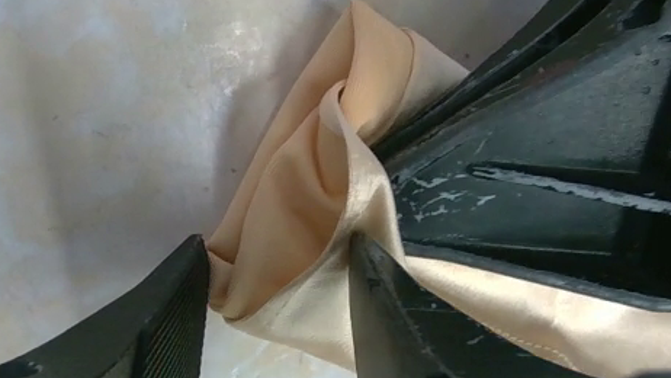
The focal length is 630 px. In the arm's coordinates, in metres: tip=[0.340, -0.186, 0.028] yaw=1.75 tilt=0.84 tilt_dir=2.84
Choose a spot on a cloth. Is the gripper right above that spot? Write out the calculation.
Cloth: pixel (312, 195)
Spot straight below the gripper: (279, 251)
Gap right in the picture ≈ 0.003 m
Gap up in the picture ≈ 0.015 m
Picture right, in the arm's axes = (cos(yaw), sin(yaw)) = (cos(1.75), sin(1.75)) = (-0.178, 0.984)
Picture up, in the arm's axes = (-sin(yaw), cos(yaw)) = (-0.984, -0.178)
Move = gap right * picture right + gap up * picture up = 0.003 * (-0.178, 0.984) + 0.015 * (-0.984, -0.178) = (-0.015, 0.000) m
Goal = tip + move = (0.340, -0.186) + (-0.015, 0.000) = (0.325, -0.186) m
Length of the move = sqrt((-0.015)^2 + 0.000^2) = 0.015 m
Lined up (within 0.02 m)? 0.015 < 0.02, so yes
